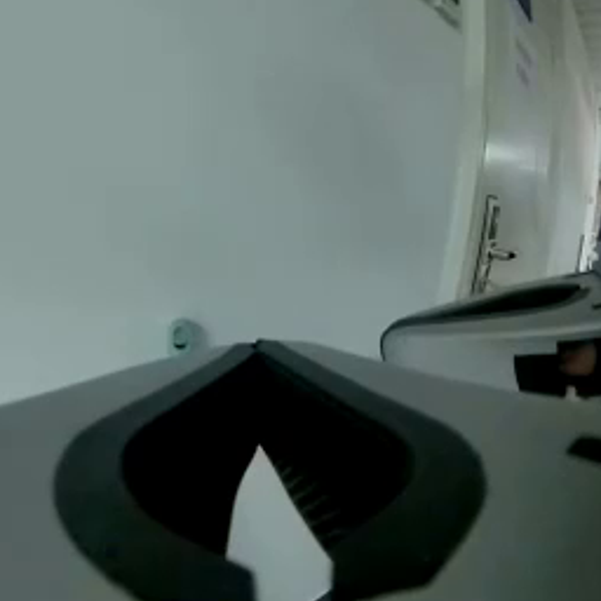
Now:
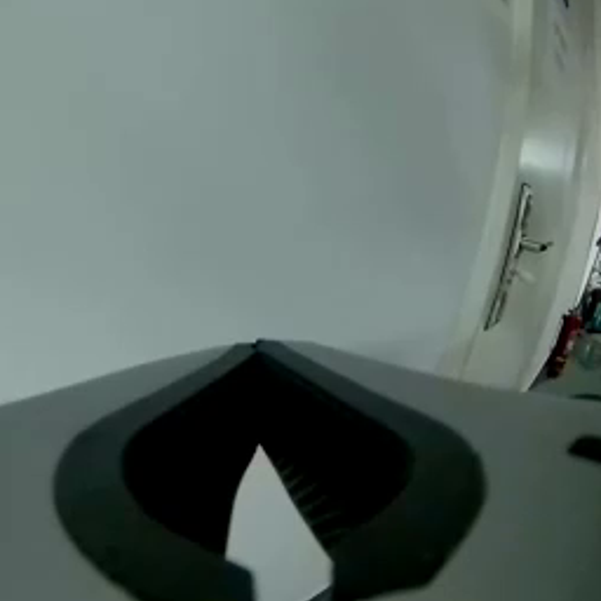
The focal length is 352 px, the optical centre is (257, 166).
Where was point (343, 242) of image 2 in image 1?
[298, 267]
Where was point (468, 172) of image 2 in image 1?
[424, 193]
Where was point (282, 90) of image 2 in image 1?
[232, 144]
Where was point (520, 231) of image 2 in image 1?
[488, 241]
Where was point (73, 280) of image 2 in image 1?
[66, 307]
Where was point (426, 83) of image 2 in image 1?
[372, 119]
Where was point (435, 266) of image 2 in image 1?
[396, 281]
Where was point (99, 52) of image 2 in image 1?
[78, 129]
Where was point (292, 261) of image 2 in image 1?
[250, 285]
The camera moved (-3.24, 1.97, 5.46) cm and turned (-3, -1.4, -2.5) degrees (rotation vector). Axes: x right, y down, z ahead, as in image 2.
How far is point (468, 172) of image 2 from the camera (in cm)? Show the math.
In image 1: (424, 193)
Lens distortion: too large to triangulate
Depth: about 48.4 cm
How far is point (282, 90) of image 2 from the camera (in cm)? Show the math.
In image 1: (232, 144)
Lens distortion: small
Corrected for the turn = (232, 144) rotated by (3, 1.4, 2.5) degrees = (242, 125)
Shift in x = 242 - 282 = -40 px
Pixels from centre = 242 - 257 = -15 px
Depth = (focal length * move right - pixels from centre * move ahead) / shift = (352 * (-3.24) - (-15) * 5.46) / (-40) = (-1140.48 - (-81.9)) / (-40) = -1058.58 / (-40) = 26.5 cm
